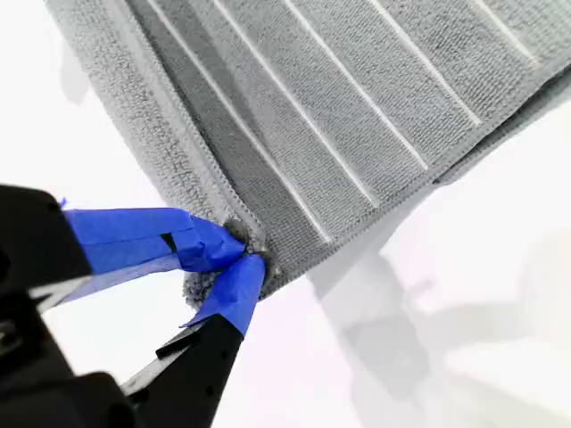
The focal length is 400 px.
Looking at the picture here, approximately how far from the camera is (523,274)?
0.150m

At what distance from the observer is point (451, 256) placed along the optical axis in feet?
0.533

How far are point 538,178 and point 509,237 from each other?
0.077 feet

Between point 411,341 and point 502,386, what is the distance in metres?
0.036

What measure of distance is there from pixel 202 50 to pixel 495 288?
154 millimetres

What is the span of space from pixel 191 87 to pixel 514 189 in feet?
0.442

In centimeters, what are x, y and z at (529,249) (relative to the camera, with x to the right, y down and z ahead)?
(8.8, 1.3, 14.8)

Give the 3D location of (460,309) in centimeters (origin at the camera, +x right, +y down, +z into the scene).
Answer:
(6.9, 3.8, 16.1)

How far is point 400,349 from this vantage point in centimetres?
17.4

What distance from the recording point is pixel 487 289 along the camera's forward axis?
156 millimetres

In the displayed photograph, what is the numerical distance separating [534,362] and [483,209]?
5.9 centimetres

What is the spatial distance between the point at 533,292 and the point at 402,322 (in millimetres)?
51

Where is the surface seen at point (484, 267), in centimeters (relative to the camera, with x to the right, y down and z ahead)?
(7.6, 2.1, 15.6)

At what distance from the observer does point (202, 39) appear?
175mm

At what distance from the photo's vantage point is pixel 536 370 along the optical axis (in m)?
0.150

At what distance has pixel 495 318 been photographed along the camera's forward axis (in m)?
0.155

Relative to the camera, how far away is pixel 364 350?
18.1cm

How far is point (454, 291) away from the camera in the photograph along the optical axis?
0.162 meters
